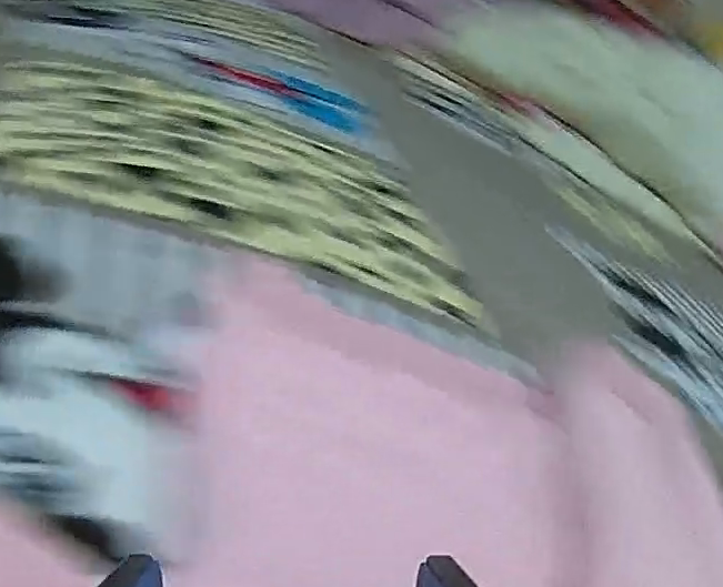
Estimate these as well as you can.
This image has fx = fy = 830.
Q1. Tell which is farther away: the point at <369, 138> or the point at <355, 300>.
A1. the point at <369, 138>

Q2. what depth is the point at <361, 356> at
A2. approx. 0.363 m

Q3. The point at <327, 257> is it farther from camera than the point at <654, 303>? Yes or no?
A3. no

